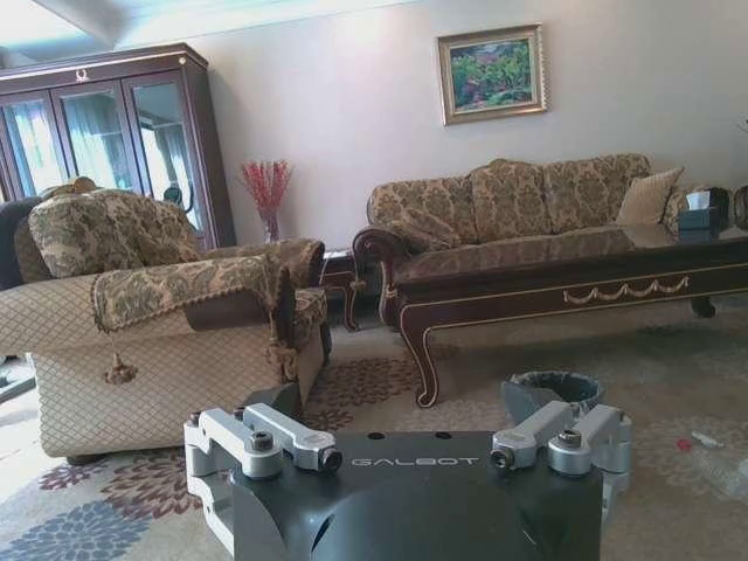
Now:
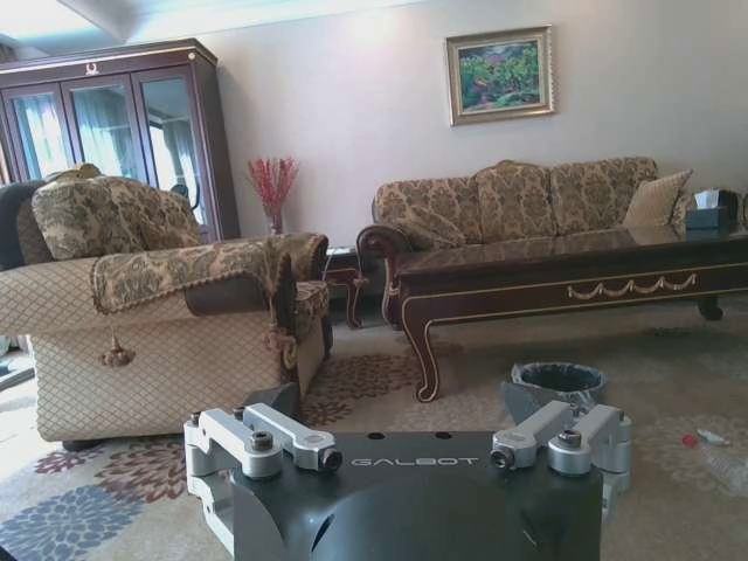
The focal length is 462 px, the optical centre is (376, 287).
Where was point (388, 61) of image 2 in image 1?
[380, 61]
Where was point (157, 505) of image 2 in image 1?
[164, 520]
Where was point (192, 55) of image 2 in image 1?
[182, 60]
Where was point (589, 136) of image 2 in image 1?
[581, 133]
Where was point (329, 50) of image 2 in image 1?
[320, 52]
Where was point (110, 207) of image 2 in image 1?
[107, 222]
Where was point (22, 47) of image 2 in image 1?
[10, 53]
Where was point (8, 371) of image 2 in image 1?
[8, 382]
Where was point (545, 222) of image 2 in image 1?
[539, 221]
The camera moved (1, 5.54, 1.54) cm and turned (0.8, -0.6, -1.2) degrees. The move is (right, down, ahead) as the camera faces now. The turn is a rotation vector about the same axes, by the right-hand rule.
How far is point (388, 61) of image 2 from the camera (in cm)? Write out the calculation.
In image 1: (380, 61)
Lens distortion: small
Corrected for the turn = (380, 61) rotated by (-0.8, 0.6, 1.2) degrees = (389, 69)
Shift in y = 69 − 61 = 8 px, too small to triangulate
Depth by eye ≈ 347.8 cm
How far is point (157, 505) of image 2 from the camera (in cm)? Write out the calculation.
In image 1: (164, 520)
Lens distortion: small
Corrected for the turn = (164, 520) rotated by (-0.8, 0.6, 1.2) degrees = (163, 523)
Shift in y = 523 − 505 = 18 px
Pixels from centre = 523 − 287 = 236 px
Depth = (focal length × move down − pixels from centre × move ahead) / shift = (462 × 5.54 − 236 × 1.54) / 18 = (2559.48 − 363.44) / 18 = 2196.04 / 18 = 122.0 cm
